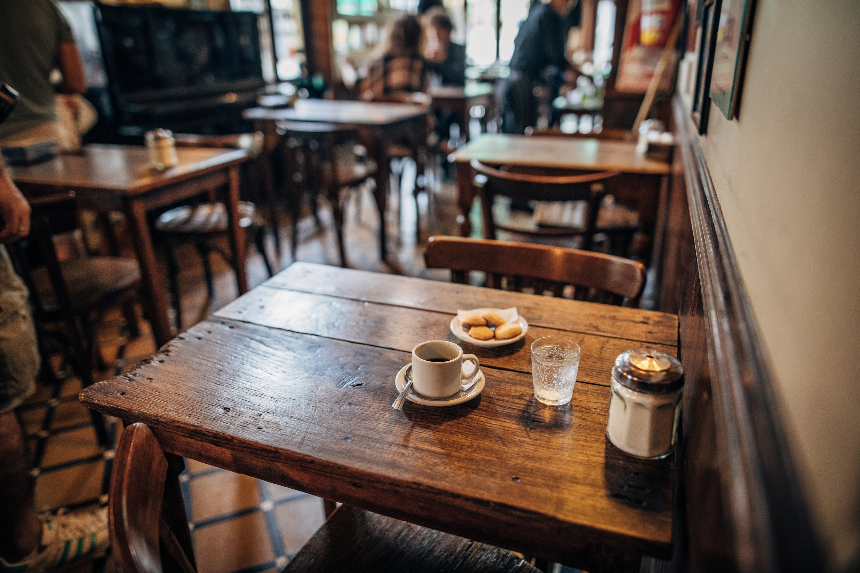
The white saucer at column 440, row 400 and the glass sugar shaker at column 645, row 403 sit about 0.272 meters from each other.
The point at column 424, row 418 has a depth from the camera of 0.923 meters.
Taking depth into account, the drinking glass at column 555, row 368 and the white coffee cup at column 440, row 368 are 0.159 meters apart.
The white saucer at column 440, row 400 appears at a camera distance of 0.939 meters.
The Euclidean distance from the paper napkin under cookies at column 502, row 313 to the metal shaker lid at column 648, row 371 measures 0.410 meters.
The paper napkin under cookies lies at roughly 1.193 meters from the camera.
